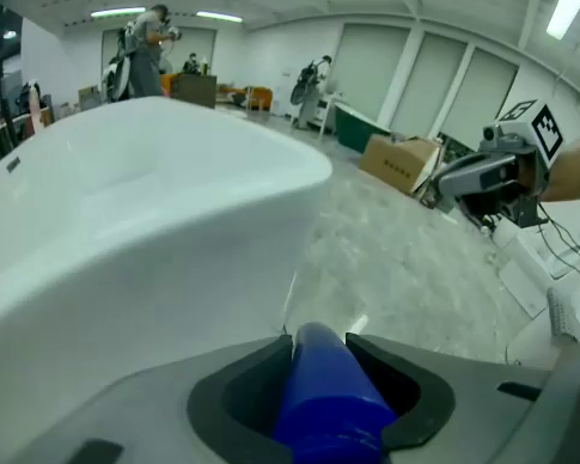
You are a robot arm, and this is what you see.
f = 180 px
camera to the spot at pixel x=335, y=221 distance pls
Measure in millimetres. 1143 millimetres.
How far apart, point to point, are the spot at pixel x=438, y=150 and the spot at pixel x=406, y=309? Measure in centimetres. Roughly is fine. 174 centimetres.
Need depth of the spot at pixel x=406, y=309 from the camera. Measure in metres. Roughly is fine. 0.71 metres.
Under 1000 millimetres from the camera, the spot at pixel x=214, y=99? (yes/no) No.
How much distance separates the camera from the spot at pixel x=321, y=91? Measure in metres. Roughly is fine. 3.08 metres.
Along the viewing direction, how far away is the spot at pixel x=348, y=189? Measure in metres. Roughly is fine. 1.58 metres.
